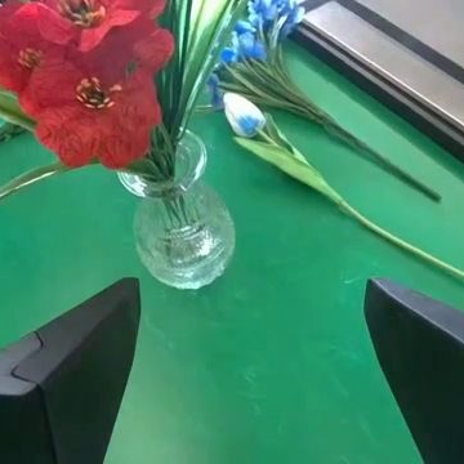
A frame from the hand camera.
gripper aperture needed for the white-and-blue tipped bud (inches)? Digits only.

1.1

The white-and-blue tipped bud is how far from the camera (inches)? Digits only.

15.4

